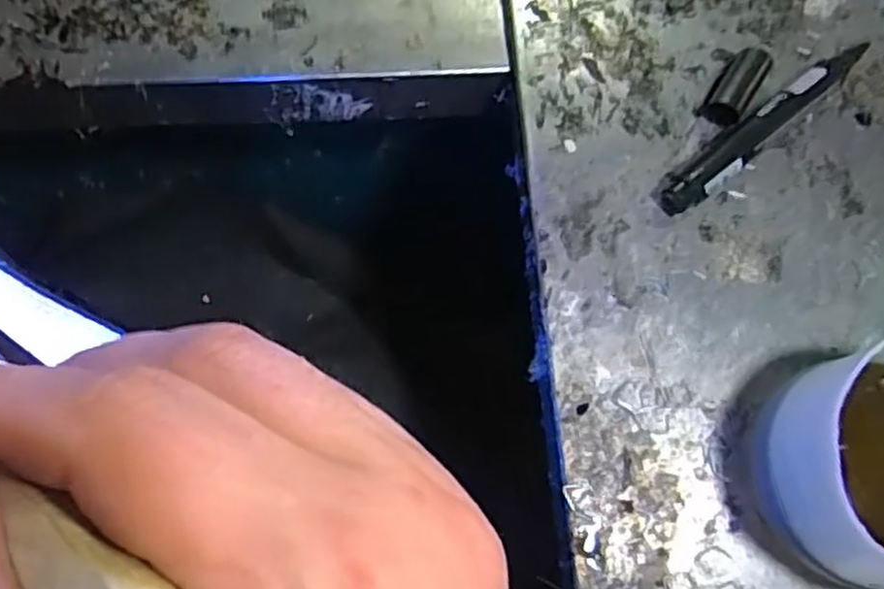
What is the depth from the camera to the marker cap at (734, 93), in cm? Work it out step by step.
Edge pixels: (762, 48), (715, 125)
Physical size across the view ≈ 4.2 cm
Apparent size = sqrt((762 - 715)^2 + (125 - 48)^2) = 90 px
Focal length ≈ 750 px
Depth = focal length * physical size / apparent size = 750 * 4.2 / 90 = 35.0 cm
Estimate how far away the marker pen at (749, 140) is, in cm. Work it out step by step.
Edge pixels: (660, 207), (868, 42)
Physical size across the view ≈ 12.2 cm
Apparent size = sqrt((868 - 660)^2 + (207 - 42)^2) = 265 px
Depth = focal length * physical size / apparent size = 750 * 12.2 / 265 = 34.5 cm
